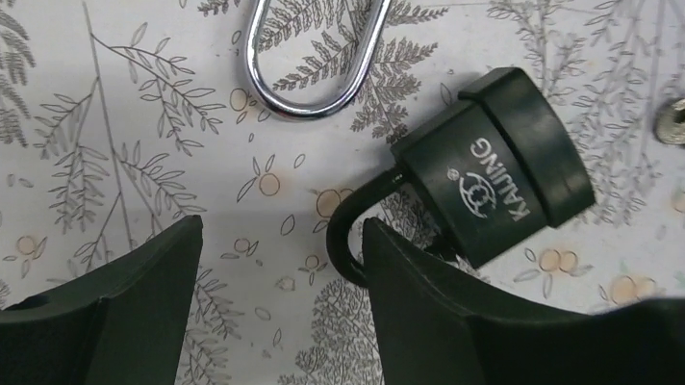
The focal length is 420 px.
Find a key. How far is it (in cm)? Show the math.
Location: (675, 116)
Edge pixels: (674, 102), (674, 144)
Apparent size = 144 - 102 = 42 px
True size ≈ 1.7 cm
Distance = focal length · true size / apparent size = 420 · 1.7 / 42 = 17.0 cm
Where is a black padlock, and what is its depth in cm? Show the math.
Location: (489, 165)
Edge pixels: (409, 134), (489, 260)
Apparent size = √((489 - 409)² + (260 - 134)²) = 149 px
True size ≈ 5.2 cm
Distance = focal length · true size / apparent size = 420 · 5.2 / 149 = 14.7 cm
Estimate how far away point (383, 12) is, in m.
0.15
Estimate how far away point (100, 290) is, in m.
0.08
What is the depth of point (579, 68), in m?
0.16
